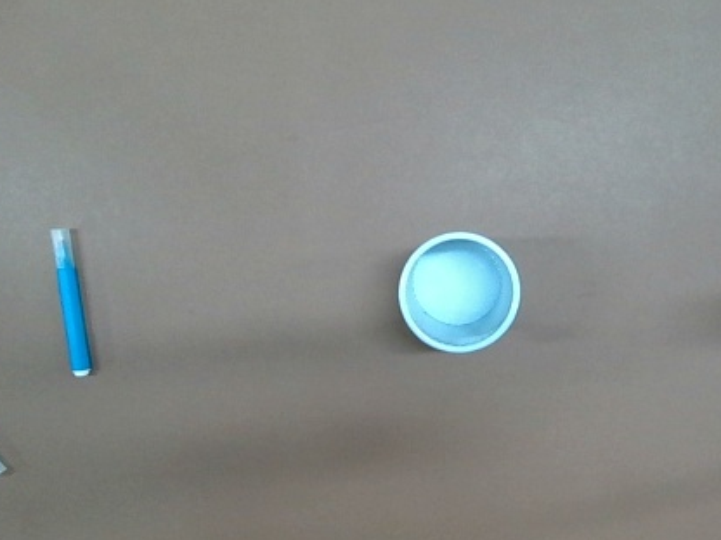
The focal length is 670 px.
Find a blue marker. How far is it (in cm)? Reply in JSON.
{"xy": [61, 236], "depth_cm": 58.8}
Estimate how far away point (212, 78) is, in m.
0.56
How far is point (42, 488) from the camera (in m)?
0.64
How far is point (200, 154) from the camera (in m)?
0.58
